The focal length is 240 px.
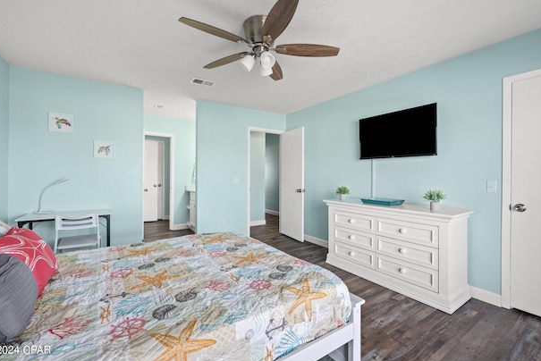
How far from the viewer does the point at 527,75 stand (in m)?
2.13

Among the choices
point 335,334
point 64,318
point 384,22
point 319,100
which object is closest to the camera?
point 64,318

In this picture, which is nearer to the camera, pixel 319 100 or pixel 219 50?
pixel 219 50

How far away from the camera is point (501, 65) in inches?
89.3

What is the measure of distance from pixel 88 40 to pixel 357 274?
3.83 m

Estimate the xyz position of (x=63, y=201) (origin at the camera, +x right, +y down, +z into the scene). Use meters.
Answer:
(-2.68, 0.27, 3.15)

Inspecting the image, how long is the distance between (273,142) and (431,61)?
5316 millimetres

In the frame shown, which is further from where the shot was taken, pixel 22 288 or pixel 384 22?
pixel 384 22

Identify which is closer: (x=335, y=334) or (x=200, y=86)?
(x=335, y=334)

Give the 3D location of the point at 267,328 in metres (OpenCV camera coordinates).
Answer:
(-0.01, 0.69, 1.14)

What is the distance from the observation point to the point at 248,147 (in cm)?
454

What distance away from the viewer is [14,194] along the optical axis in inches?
115

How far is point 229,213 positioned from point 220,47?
2.77 m

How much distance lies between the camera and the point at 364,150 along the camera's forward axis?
3436mm

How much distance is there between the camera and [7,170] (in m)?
2.86

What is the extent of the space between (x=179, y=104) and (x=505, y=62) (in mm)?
4389

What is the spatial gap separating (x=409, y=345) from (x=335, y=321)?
92cm

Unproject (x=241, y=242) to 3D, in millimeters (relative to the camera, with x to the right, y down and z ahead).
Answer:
(-260, 560, 2202)

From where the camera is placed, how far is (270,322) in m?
1.16

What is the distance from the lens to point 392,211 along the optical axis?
265 centimetres

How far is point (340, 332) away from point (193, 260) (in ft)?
3.50

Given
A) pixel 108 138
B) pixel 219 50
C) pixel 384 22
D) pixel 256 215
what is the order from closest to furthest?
pixel 384 22 < pixel 219 50 < pixel 108 138 < pixel 256 215

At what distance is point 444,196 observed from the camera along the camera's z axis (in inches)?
104
